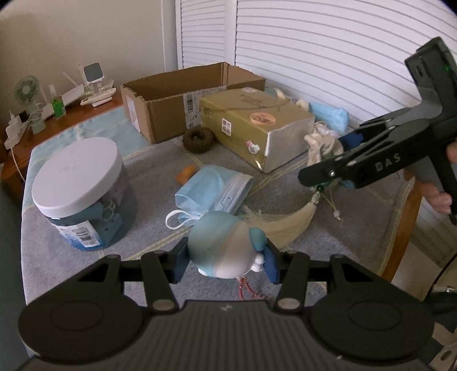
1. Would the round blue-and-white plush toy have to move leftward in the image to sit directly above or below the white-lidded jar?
Yes.
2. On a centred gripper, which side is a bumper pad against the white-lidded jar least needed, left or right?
Right.
